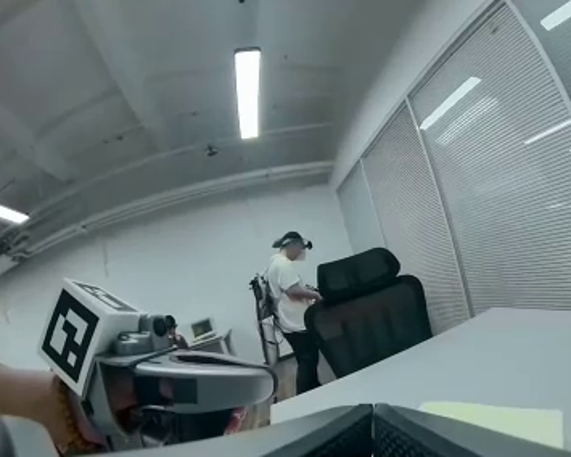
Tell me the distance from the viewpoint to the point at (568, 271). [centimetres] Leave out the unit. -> 65.9
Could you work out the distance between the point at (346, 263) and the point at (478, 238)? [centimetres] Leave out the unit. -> 107.1
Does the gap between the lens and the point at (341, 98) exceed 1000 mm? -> Yes
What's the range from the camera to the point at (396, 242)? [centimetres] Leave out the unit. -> 238.4
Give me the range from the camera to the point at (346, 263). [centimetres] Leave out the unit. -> 97.2
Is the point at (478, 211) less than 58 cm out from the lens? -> No
